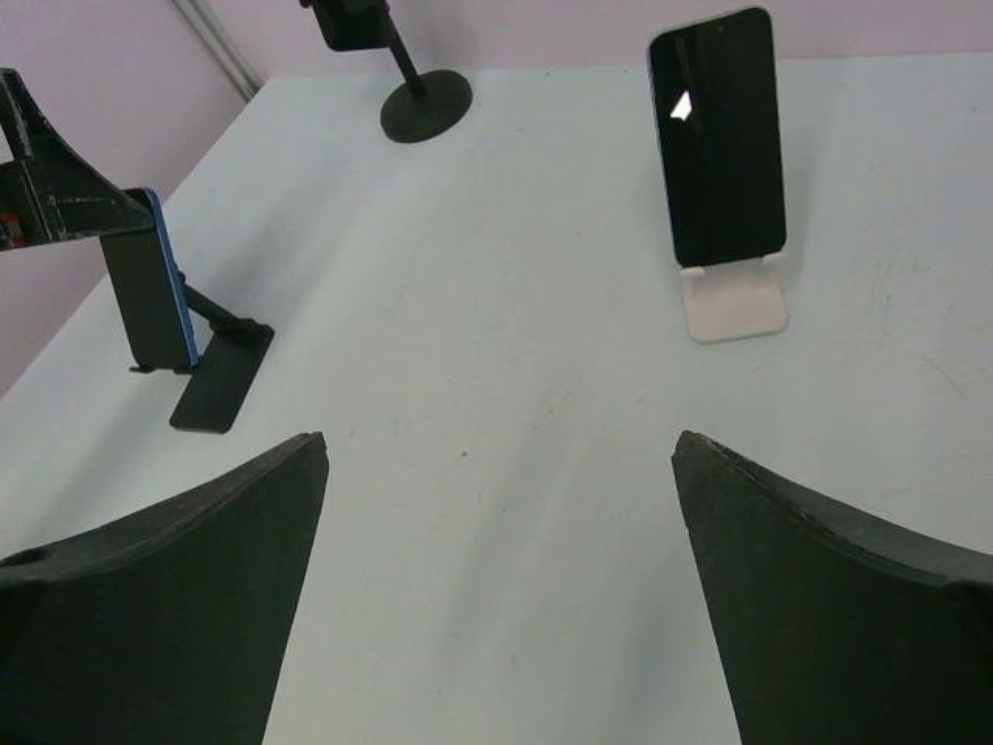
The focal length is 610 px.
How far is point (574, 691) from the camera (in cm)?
34.1
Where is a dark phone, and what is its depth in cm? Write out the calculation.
Position in the image: (711, 65)
Opposite edges: (661, 145), (778, 130)
Span in the image = √((778 − 661)² + (145 − 130)²) = 118 px
Real span ≈ 6.9 cm
Distance from the camera = focal length × real span / span in the image = 610 × 6.9 / 118 = 35.7 cm
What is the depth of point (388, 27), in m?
0.585
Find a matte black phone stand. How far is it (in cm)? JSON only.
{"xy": [432, 101], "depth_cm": 67.7}
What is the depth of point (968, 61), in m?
0.476
